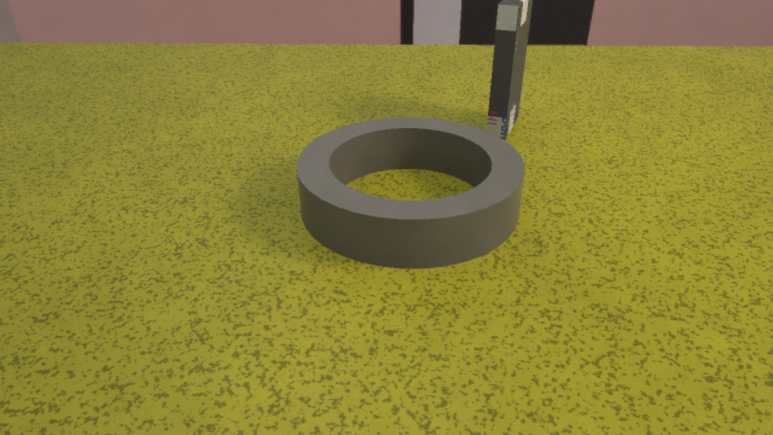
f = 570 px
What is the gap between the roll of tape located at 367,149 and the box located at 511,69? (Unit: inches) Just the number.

1.5

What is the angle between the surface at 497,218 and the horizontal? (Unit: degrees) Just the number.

90

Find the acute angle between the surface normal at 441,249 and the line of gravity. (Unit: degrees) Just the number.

90

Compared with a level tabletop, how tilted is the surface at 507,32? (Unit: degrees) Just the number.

90

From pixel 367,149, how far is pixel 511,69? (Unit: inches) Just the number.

3.7

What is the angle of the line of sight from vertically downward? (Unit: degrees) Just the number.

58

